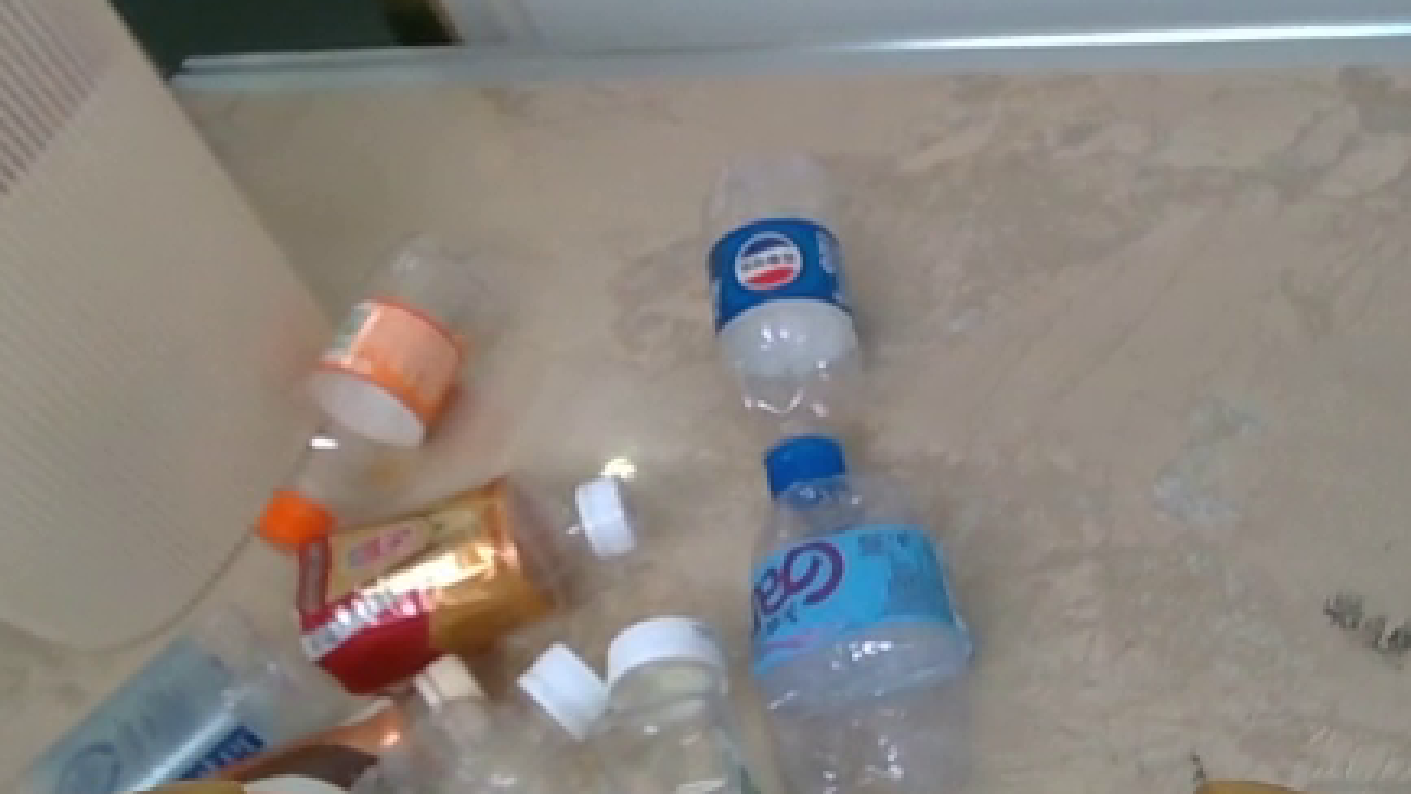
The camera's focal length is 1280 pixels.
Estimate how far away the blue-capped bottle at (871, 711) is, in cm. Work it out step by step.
True size ≈ 6.4 cm
Opposite edges: (768, 711), (967, 711)
Size in pixels = 967 − 768 = 199 px
Distance from the camera = focal length × true size ÷ size in pixels = 1280 × 6.4 ÷ 199 = 41.2 cm
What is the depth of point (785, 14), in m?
0.78
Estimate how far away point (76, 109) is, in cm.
47.9
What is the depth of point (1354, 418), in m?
0.45
